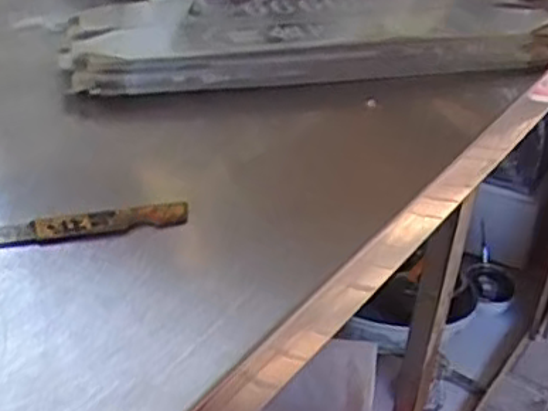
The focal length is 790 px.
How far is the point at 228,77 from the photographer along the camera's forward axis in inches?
16.31

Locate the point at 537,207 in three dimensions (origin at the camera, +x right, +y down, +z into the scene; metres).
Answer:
(0.473, 0.004, 1.434)

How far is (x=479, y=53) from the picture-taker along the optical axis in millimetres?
456

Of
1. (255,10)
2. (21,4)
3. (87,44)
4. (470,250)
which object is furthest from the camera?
(470,250)

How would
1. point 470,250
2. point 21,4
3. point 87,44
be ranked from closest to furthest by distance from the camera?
point 87,44
point 21,4
point 470,250

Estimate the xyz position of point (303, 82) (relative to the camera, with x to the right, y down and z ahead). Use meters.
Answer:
(0.016, -0.067, 0.433)

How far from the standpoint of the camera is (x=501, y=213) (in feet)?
4.554

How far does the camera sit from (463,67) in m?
0.456

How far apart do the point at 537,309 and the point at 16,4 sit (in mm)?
1164

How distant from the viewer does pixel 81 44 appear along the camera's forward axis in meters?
0.413

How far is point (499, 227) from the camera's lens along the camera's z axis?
4.630 feet

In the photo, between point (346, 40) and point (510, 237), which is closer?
point (346, 40)

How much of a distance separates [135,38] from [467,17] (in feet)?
0.641

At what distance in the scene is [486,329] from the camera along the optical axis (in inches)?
54.88

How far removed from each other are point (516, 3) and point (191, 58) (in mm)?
214

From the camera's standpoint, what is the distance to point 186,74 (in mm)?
411

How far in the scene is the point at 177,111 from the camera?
43.4 centimetres

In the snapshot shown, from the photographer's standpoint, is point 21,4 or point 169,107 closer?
point 169,107

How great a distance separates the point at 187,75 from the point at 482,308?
3.542ft

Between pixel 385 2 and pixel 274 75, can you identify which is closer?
pixel 274 75

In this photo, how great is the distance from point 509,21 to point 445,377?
0.845m

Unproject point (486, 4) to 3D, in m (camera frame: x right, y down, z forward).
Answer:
(0.127, -0.120, 0.479)
